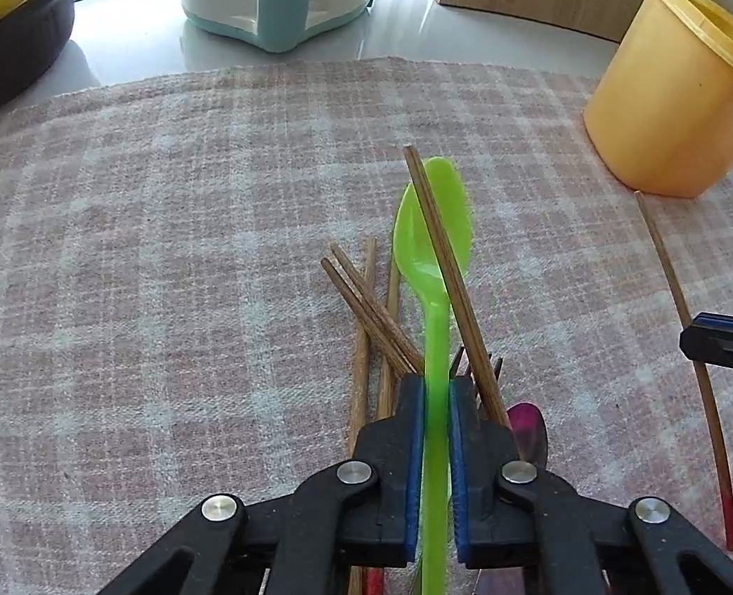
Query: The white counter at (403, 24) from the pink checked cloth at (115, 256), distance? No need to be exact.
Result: 30 cm.
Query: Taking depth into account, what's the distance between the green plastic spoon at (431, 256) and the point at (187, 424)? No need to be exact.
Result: 12 cm.
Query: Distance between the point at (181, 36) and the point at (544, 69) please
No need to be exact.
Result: 32 cm.
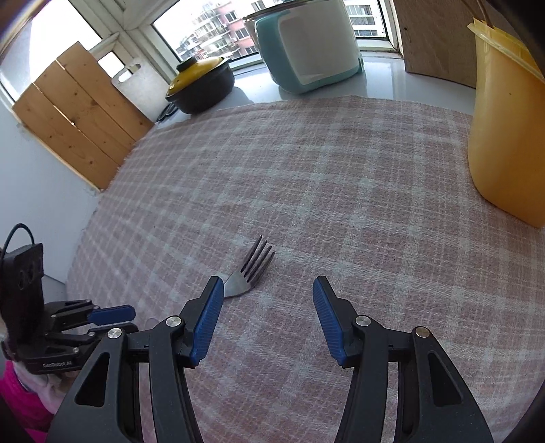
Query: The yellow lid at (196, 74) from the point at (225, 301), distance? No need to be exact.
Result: 42 cm.
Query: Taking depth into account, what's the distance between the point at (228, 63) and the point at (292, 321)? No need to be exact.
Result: 46 cm.
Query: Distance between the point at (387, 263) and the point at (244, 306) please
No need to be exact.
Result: 12 cm.
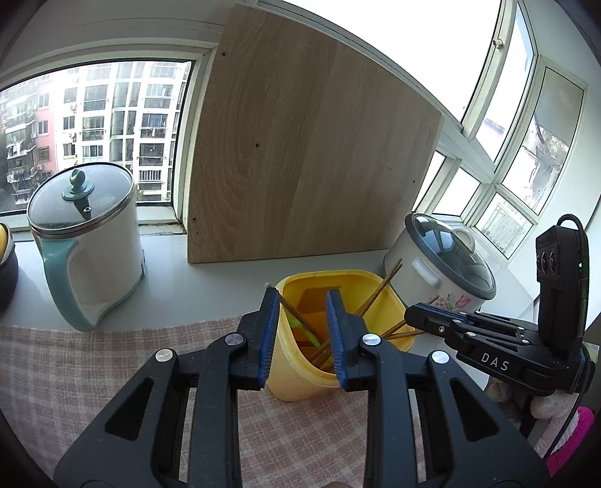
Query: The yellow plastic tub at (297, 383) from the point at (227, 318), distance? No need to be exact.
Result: 16 cm.
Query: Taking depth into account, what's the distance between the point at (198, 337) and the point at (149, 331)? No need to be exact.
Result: 7 cm.
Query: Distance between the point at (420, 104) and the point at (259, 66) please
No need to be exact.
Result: 37 cm.
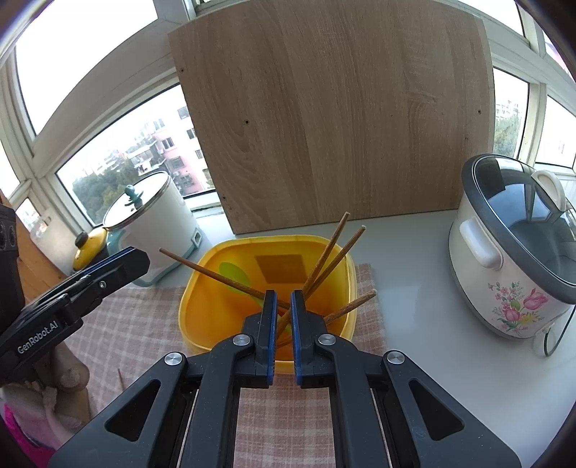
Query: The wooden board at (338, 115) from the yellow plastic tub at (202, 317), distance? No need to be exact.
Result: 32 cm.
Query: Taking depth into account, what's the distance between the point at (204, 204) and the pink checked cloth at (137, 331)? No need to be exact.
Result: 34 cm.
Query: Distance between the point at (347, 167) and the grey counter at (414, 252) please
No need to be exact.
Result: 18 cm.
